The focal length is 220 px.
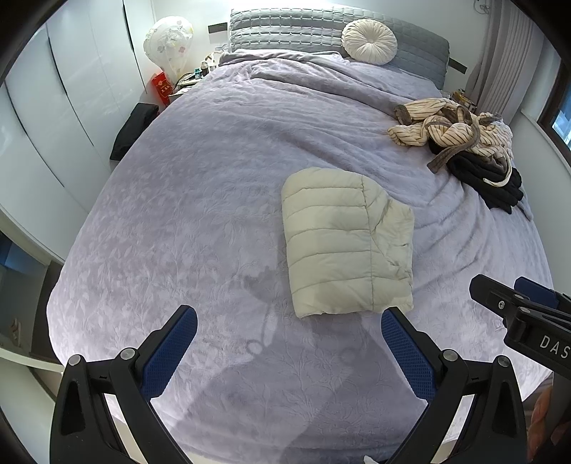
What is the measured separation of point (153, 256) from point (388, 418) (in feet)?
1.98

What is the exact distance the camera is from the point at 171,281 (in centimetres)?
41.9

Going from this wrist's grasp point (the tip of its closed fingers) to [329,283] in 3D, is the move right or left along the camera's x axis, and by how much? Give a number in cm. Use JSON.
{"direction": "right", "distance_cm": 6.8}

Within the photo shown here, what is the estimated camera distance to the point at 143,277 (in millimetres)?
419

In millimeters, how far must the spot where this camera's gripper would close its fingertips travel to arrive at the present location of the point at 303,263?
240

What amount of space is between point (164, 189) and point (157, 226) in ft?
0.43

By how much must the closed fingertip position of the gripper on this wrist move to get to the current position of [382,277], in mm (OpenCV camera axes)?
(155, 22, 203)

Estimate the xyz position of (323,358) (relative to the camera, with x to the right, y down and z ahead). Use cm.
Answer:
(6.6, 20.7, 35.4)

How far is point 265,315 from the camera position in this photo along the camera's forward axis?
0.39m

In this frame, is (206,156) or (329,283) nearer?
(329,283)

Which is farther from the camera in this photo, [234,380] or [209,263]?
[209,263]

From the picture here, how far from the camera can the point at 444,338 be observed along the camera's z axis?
35.3 cm

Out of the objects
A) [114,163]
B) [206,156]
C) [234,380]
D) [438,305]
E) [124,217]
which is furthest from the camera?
[114,163]

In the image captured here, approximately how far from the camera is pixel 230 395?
0.31 m

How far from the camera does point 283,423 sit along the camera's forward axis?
0.28m

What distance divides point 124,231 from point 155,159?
0.29m

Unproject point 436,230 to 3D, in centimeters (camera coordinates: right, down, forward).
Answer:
(37.7, -3.1, 46.6)

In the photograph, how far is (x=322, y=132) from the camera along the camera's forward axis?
659mm

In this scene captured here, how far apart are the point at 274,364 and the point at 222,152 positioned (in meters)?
0.60

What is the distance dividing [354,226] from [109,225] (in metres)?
0.64

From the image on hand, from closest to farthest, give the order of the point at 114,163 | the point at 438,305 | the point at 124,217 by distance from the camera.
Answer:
the point at 438,305, the point at 124,217, the point at 114,163

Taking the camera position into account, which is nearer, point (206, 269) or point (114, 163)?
point (206, 269)

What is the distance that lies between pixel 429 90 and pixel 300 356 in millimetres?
1723

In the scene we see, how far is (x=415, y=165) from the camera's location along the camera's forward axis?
0.63m

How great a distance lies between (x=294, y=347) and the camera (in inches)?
14.30

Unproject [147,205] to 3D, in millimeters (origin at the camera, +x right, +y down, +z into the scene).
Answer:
(-387, -103, 523)

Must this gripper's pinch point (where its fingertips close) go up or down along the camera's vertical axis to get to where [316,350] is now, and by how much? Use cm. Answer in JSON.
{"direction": "down", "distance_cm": 15.9}
